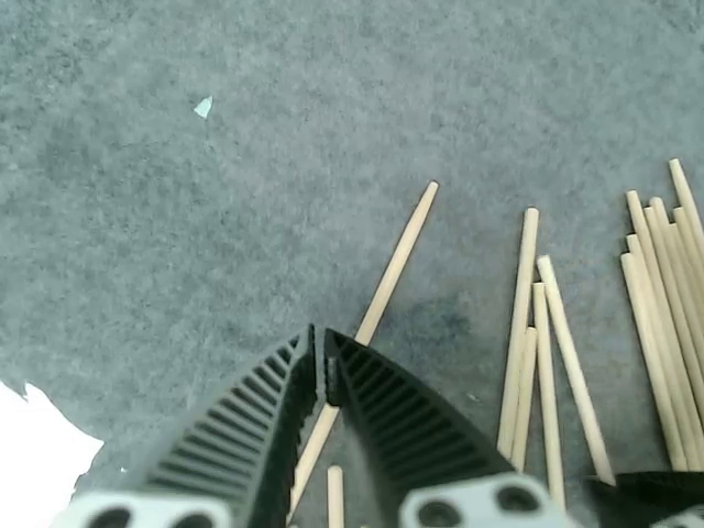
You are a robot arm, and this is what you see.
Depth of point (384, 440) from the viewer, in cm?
9 centimeters.
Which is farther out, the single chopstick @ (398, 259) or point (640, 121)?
Point (640, 121).
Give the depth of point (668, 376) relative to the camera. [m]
0.23 meters.
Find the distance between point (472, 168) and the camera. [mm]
220 millimeters.
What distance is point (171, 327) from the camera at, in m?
0.18 meters.
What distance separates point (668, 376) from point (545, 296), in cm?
7 centimeters.
